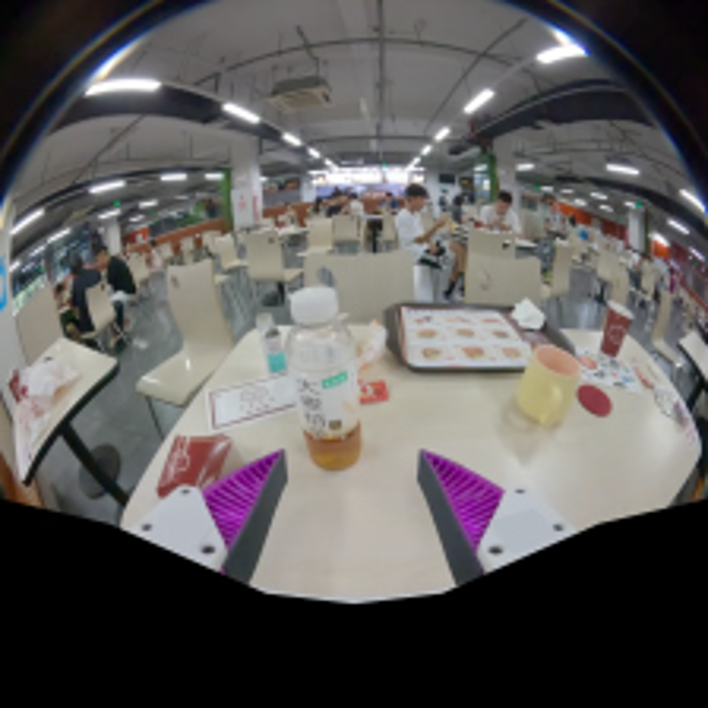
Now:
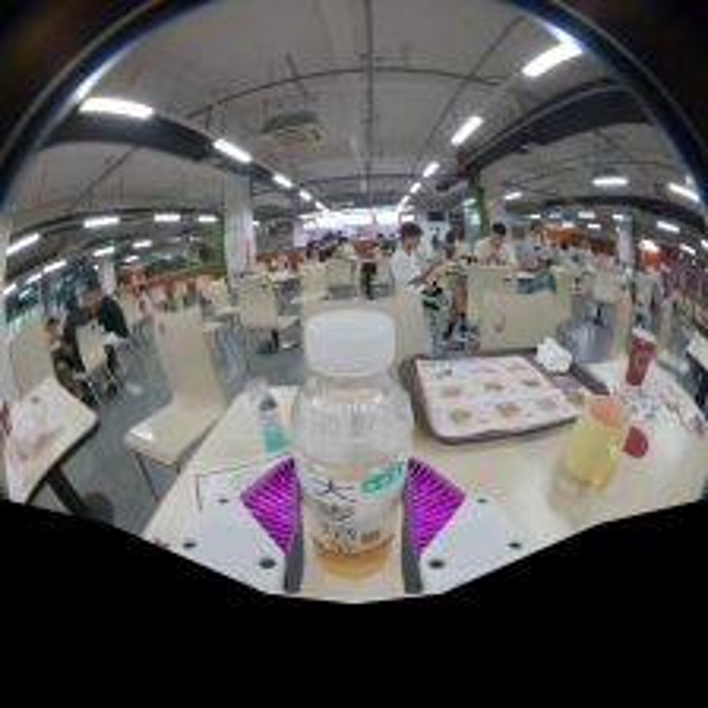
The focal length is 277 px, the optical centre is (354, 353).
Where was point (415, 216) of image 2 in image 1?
[425, 177]
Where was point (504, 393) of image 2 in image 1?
[473, 339]
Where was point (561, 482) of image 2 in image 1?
[511, 415]
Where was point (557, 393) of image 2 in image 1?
[524, 345]
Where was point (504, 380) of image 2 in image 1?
[476, 329]
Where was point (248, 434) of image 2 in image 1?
[254, 361]
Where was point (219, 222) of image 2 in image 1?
[226, 179]
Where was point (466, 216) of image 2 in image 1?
[477, 181]
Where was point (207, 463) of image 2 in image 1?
[219, 383]
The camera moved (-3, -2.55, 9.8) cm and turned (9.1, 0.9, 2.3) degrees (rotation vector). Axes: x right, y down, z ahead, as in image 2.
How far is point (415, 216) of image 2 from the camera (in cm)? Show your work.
Same point in image 1: (425, 177)
Lens distortion: too large to triangulate
Depth: about 707.6 cm
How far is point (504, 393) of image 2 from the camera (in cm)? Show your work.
Same point in image 1: (473, 339)
Lens distortion: too large to triangulate
Depth: about 45.0 cm
